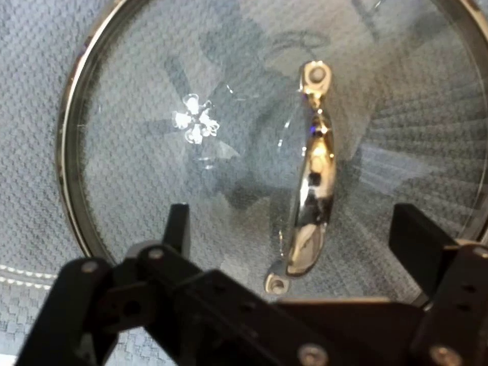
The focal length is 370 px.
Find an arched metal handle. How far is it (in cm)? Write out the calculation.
Pixel: (314, 200)
Opposite edges: (303, 274), (324, 63)
Span in the image = sqrt((324 - 303)^2 + (274 - 63)^2) = 212 px
Real span: about 10.0 cm
Depth = focal length * real span / span in the image = 370 * 10.0 / 212 = 17.5 cm
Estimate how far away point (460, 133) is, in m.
0.214
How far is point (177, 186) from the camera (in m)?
0.222
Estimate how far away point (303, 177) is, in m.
0.168
